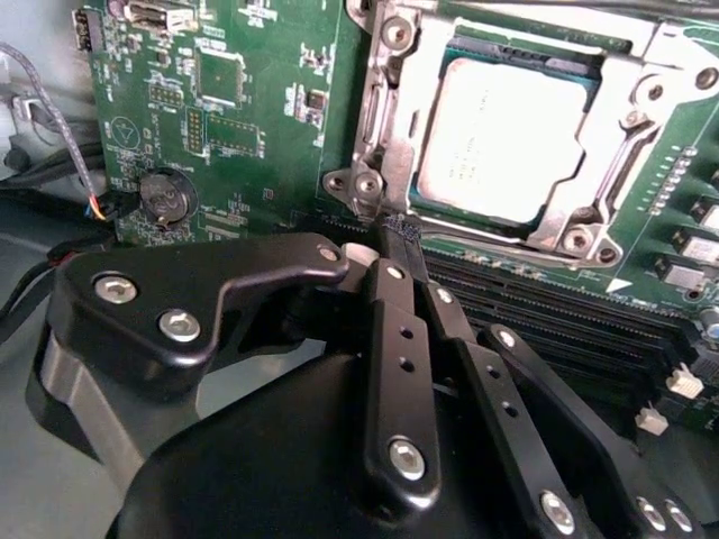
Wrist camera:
Operator: Work out how far the cpu cover seen at (388,125) is from the point at (282,239). (Unit: millimetres)
Robot: 55 mm
Operator: What's the depth of the cpu cover seen at (388,125) in this frame? (Unit: millimetres)
Robot: 136 mm
Operator: Is it more than 300 mm from the camera to the point at (581,314)? Return a boolean.
Robot: false
